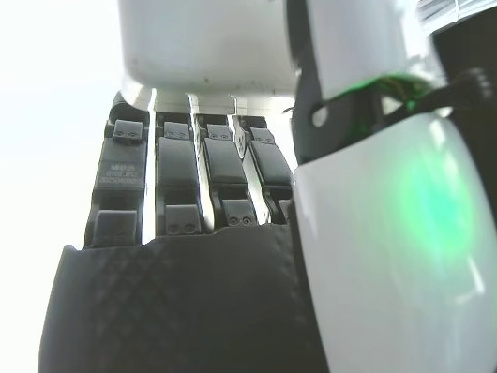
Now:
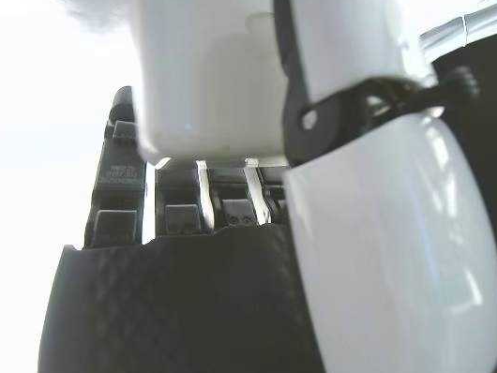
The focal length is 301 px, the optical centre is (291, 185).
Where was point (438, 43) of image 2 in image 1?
[428, 19]
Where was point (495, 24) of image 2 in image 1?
out of view
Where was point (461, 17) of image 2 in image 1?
out of view
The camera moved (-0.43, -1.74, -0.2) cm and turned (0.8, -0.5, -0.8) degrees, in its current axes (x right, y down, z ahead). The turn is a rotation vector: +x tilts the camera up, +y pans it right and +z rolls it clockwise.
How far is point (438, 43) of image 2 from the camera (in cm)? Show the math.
In image 1: (428, 19)
Lens distortion: too large to triangulate
Depth: about 28.0 cm
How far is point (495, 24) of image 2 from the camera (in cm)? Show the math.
In image 1: out of view, so can't triangulate
Depth: about 27.7 cm
